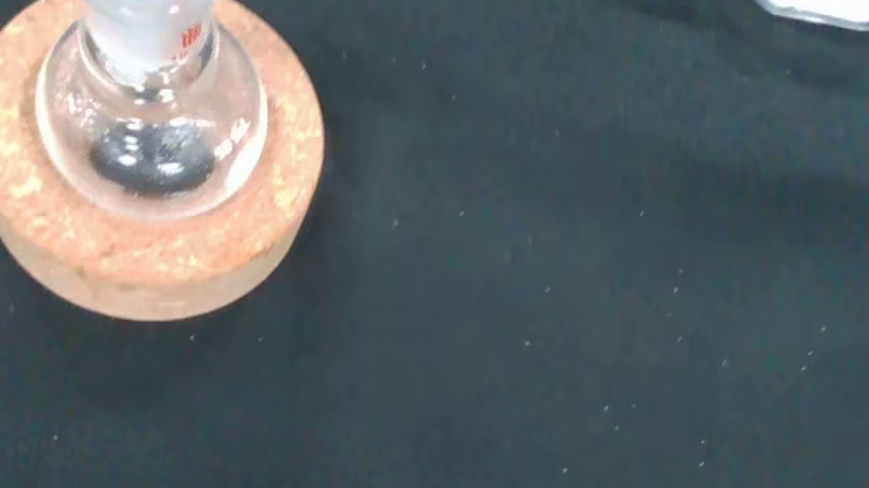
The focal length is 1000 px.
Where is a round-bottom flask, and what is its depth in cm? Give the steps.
Pixel: (152, 101)
Opposite edges: (53, 48), (261, 84)
Size in the image = √((261 − 53)² + (84 − 48)²) = 211 px
Physical size ≈ 4.5 cm
Depth = focal length × physical size / size in the image = 1000 × 4.5 / 211 = 21.3 cm
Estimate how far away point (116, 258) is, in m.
0.220
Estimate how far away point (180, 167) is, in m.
0.224
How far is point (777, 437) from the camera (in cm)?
27.9
